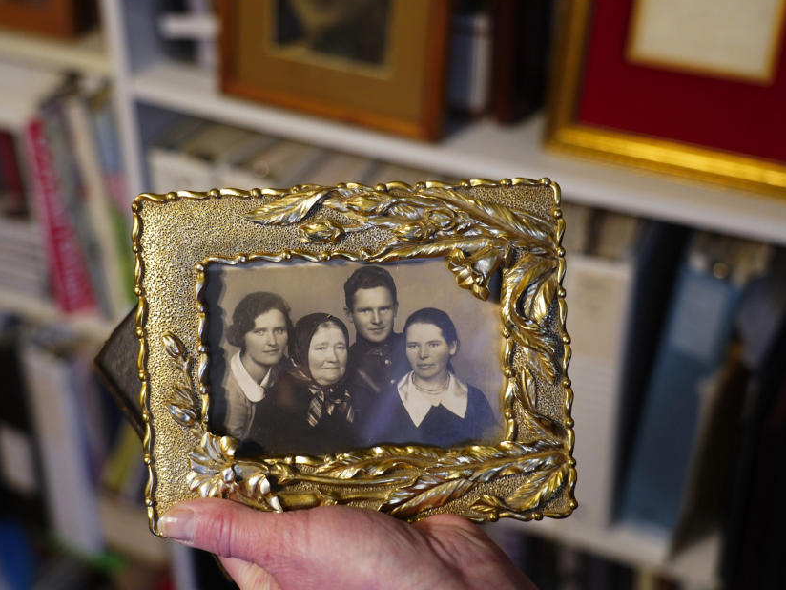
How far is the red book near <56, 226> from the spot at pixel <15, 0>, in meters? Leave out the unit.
0.25
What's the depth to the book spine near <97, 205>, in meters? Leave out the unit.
1.45
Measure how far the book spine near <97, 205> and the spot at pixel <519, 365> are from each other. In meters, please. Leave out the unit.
0.70
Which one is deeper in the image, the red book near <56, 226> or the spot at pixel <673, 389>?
red book near <56, 226>
